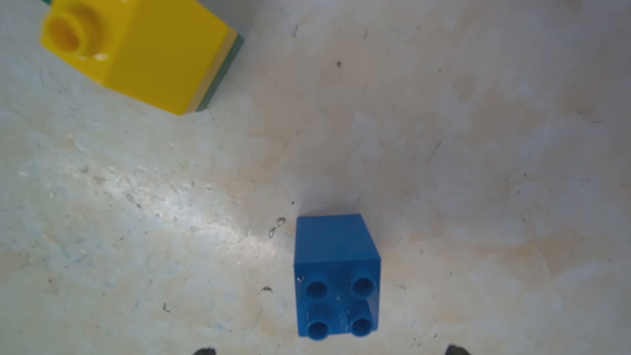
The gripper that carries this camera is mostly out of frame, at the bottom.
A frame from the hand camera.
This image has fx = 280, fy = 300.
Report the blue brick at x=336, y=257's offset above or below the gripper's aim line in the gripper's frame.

0.9 inches up.

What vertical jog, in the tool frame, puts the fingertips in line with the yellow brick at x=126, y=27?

3.6 inches up.

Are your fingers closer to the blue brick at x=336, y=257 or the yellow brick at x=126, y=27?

The blue brick.

